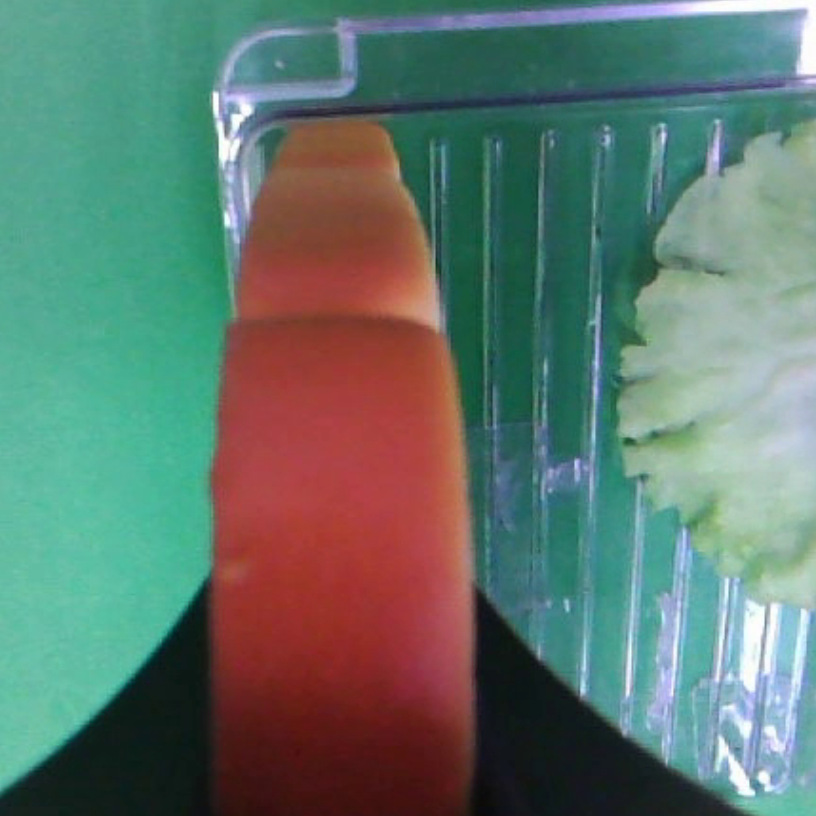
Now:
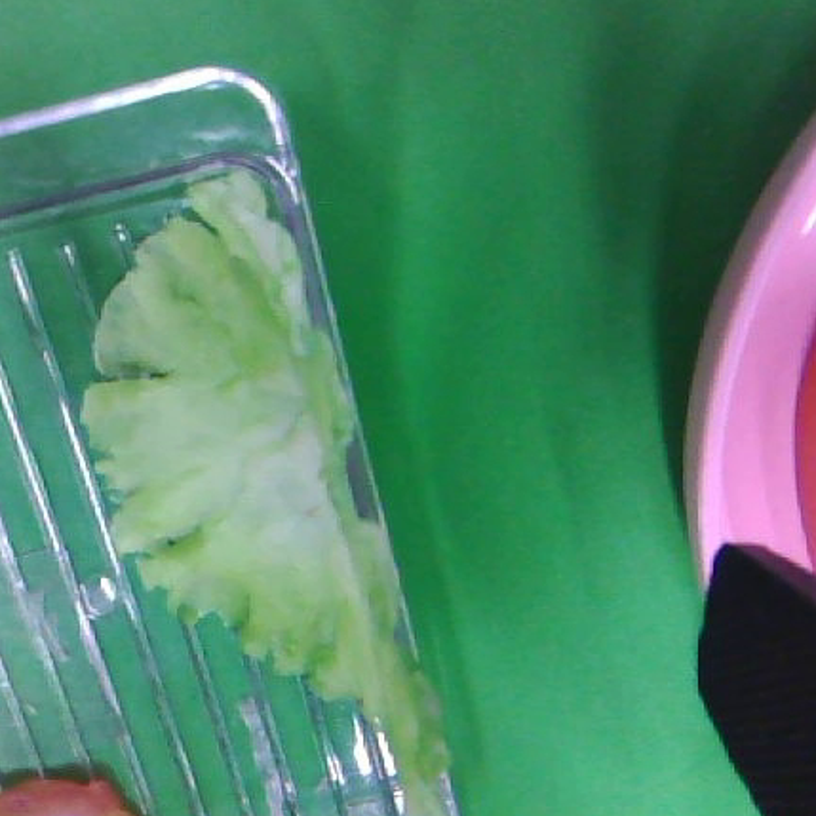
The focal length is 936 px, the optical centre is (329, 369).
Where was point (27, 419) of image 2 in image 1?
[557, 294]
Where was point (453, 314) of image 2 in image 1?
out of view
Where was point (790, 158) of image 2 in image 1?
out of view
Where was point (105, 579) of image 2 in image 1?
[577, 459]
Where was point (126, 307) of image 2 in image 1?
[701, 202]
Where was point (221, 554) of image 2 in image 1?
[707, 454]
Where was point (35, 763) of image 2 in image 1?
hidden
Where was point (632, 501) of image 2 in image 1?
out of view
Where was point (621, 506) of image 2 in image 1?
out of view
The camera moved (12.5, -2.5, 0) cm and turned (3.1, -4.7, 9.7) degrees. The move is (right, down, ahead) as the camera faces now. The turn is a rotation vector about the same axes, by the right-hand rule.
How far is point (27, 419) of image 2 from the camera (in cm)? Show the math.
In image 1: (557, 294)
Lens distortion: small
With the camera's turn undone = (557, 294) rotated by (-3.1, 4.7, -9.7) degrees = (627, 299)
Disparity in x = 627 - 27 = 600 px
Pixels from centre = 627 - 329 = 298 px
Depth = (focal length * move right - pixels from centre * move ahead) / disparity = (936 * 12.5 - 298 * 0) / 600 = (11700 - 0) / 600 = 11700 / 600 = 19.5 cm
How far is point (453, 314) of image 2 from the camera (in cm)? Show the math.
In image 1: out of view, so can't triangulate
Depth by eye ≈ 18.8 cm
